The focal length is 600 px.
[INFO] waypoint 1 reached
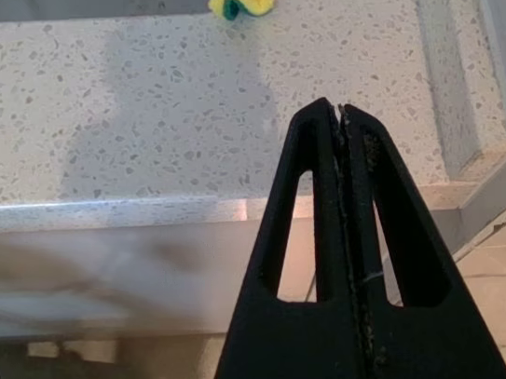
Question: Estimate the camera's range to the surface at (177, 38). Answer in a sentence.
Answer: From where the picture was taken, the surface at (177, 38) is about 0.327 m away.

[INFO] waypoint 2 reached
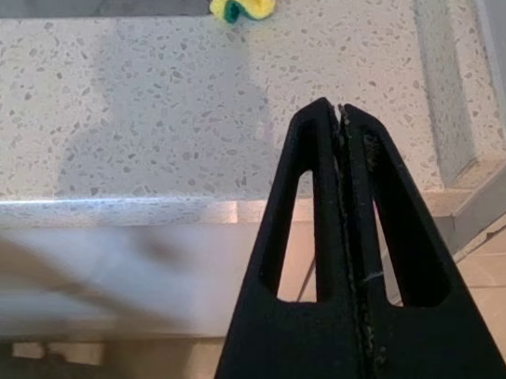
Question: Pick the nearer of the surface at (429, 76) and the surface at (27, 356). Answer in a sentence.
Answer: In this photo, of the surface at (429, 76) and the surface at (27, 356), the one closer to the camera is the surface at (429, 76).

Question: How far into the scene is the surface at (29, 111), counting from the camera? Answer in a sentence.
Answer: The distance from the camera to the surface at (29, 111) is 0.314 m.

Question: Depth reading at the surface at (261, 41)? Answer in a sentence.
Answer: Along the camera's viewing axis, the surface at (261, 41) is 0.328 m out.

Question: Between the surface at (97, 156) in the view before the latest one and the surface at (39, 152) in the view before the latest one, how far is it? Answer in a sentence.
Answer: As the crow flies, the surface at (39, 152) in the view before the latest one to the surface at (97, 156) in the view before the latest one is 0.030 m.

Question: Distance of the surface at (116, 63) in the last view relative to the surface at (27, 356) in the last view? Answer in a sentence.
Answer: distance from the surface at (27, 356) in the last view to the surface at (116, 63) in the last view is roughly 1.084 m

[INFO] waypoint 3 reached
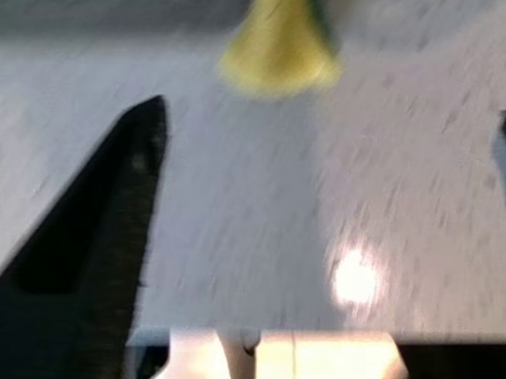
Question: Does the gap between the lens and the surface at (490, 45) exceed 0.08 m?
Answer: yes

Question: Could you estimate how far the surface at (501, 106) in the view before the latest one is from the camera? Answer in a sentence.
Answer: Measured from the camera, the surface at (501, 106) in the view before the latest one is 0.262 m away.

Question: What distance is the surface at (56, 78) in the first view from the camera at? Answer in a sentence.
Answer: The surface at (56, 78) in the first view is at a depth of 0.321 m.

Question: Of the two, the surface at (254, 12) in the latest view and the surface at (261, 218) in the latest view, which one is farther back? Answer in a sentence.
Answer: Of the surface at (254, 12) in the latest view and the surface at (261, 218) in the latest view, the more distant from the viewpoint is the surface at (261, 218) in the latest view.

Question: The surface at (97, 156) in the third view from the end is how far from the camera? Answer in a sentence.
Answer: From where the picture was taken, the surface at (97, 156) in the third view from the end is about 0.306 m away.

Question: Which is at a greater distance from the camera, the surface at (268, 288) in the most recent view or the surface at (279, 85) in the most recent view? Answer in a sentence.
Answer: When the surface at (268, 288) in the most recent view and the surface at (279, 85) in the most recent view are compared by camera distance, the farther is the surface at (268, 288) in the most recent view.

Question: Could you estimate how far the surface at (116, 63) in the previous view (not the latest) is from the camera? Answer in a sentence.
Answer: The estimated depth of the surface at (116, 63) in the previous view (not the latest) from the camera is 0.324 m.

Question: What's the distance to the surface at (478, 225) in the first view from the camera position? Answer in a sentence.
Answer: The range from the camera to the surface at (478, 225) in the first view is 0.306 m.

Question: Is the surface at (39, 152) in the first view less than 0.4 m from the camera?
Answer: yes

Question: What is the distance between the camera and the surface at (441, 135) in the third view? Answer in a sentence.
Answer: The surface at (441, 135) in the third view appears at a camera distance of 0.193 m.

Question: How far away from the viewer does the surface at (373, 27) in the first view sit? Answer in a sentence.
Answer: The camera depth at the surface at (373, 27) in the first view is 0.325 m.

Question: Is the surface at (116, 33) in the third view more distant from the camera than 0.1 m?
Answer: yes

